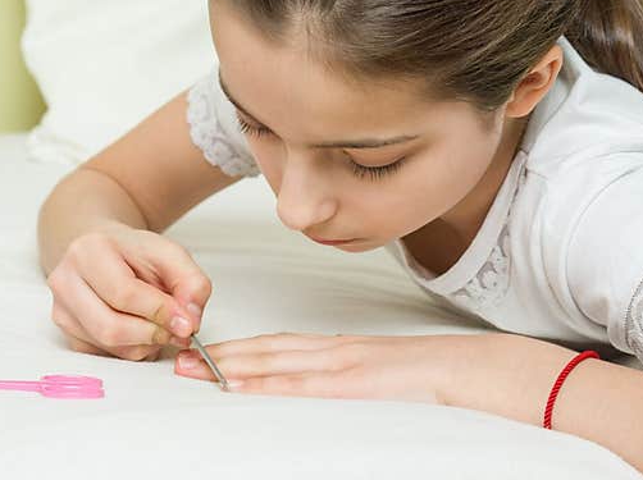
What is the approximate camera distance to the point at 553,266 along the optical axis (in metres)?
1.03

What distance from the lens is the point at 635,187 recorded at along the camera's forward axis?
986 millimetres

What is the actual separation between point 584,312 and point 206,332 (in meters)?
0.29

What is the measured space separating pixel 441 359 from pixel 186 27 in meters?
0.97

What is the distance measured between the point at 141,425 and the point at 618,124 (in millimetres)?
461

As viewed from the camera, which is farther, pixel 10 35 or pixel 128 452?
pixel 10 35

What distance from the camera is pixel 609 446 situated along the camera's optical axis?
2.84 ft

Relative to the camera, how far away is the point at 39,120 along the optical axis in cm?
194

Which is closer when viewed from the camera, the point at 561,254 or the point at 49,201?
the point at 561,254

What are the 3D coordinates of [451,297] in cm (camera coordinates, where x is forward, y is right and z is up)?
(116, 11, -5)

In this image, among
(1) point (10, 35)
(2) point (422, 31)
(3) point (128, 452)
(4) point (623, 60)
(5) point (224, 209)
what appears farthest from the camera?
(1) point (10, 35)

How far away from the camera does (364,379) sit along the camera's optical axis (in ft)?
3.04

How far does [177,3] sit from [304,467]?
3.78 ft

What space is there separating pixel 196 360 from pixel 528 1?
33 cm

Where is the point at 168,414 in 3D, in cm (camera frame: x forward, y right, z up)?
(80, -9, -10)

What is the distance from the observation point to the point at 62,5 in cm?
177

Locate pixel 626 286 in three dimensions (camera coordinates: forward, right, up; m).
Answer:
(0.95, 0.21, -0.03)

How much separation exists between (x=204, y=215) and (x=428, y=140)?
0.62 meters

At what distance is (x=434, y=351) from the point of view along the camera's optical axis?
942 millimetres

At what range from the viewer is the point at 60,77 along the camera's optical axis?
1758mm

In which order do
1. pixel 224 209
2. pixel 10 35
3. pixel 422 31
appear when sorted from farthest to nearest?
pixel 10 35, pixel 224 209, pixel 422 31

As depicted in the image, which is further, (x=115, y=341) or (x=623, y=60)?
(x=623, y=60)

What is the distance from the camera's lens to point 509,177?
108cm
